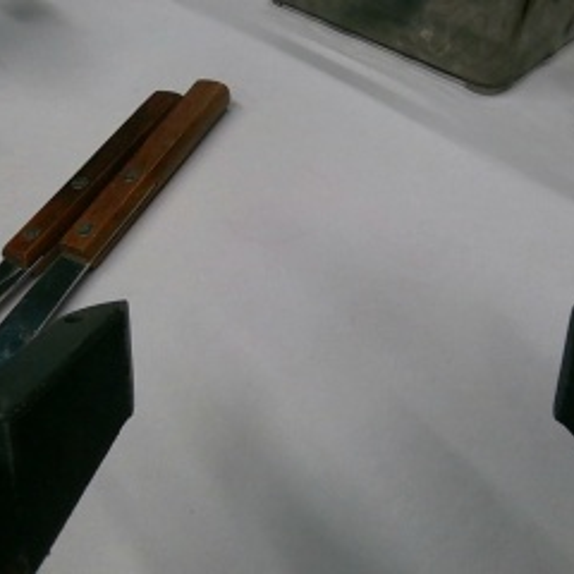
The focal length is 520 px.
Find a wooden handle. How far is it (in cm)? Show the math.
Location: (135, 185)
Edges: (132, 159), (163, 185)
Size in pixels = √((163 - 132)² + (185 - 159)²) = 40 px
True size ≈ 1.5 cm
Distance from the camera = focal length · true size / size in pixels = 520 · 1.5 / 40 = 19.5 cm
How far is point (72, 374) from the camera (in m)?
0.072
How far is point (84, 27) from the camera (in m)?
0.293
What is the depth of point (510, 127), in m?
0.192
